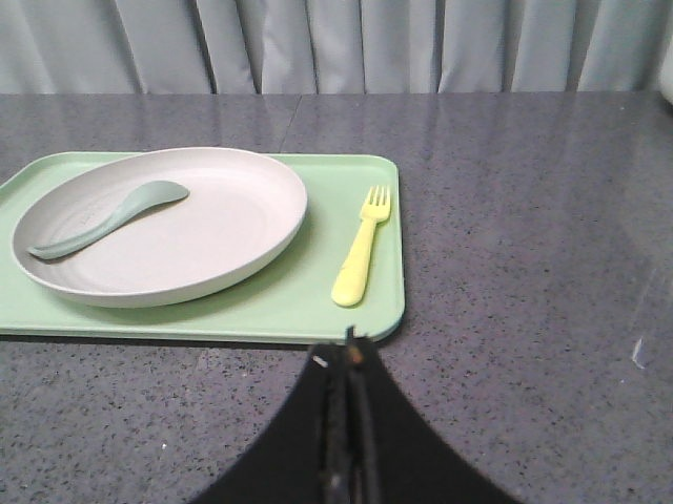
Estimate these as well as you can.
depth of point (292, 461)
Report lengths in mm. 70 mm
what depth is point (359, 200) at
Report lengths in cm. 47.4 cm
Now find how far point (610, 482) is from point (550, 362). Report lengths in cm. 7.5 cm
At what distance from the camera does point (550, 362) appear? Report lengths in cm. 30.8 cm
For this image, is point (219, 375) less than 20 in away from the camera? yes
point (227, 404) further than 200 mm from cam yes
